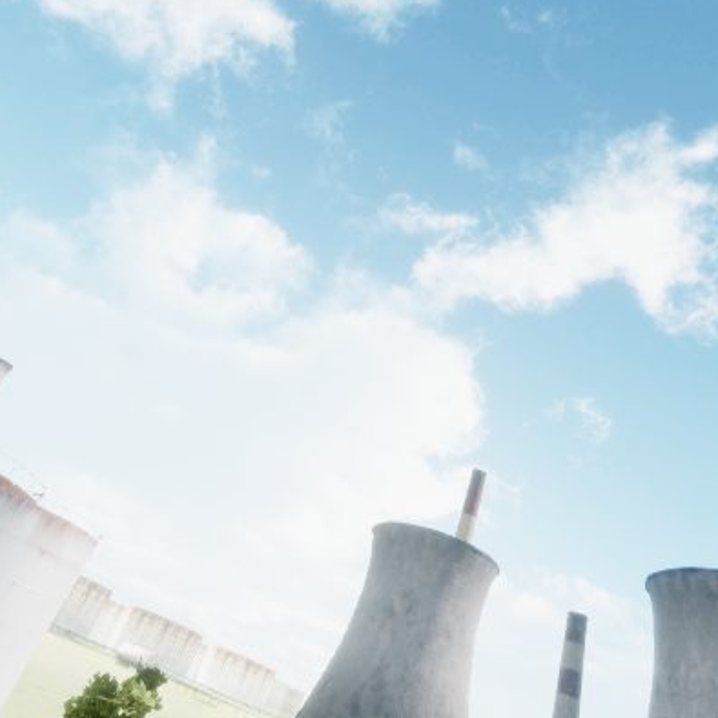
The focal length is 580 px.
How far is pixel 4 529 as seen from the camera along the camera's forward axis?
160ft

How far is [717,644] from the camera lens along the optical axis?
248 feet

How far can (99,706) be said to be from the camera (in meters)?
23.1

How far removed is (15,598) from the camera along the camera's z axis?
48209mm

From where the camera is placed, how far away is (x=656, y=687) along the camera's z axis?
8042cm

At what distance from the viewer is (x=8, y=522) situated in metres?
49.0

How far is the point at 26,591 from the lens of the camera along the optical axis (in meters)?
48.9

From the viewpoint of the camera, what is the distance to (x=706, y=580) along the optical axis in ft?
260
